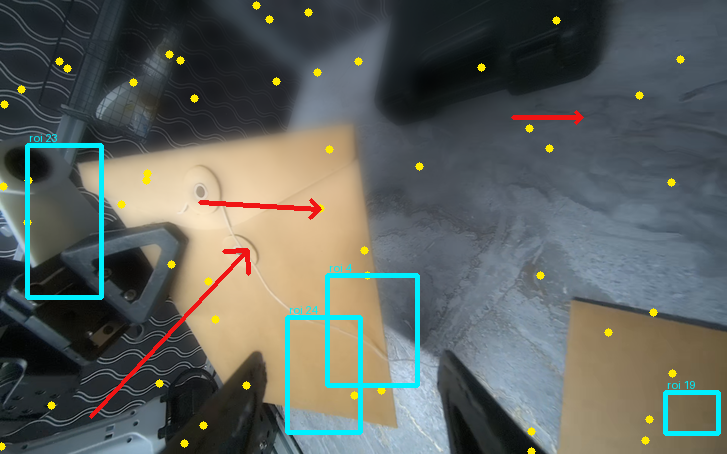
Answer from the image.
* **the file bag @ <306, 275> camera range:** 15.4 cm
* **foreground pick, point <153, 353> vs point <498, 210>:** point <498, 210>
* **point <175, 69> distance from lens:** 59.9 cm
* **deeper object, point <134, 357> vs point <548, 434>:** point <134, 357>
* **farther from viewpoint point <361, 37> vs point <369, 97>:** point <361, 37>
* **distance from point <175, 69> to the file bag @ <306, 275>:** 69.6 cm
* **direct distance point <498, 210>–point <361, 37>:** 48.3 cm
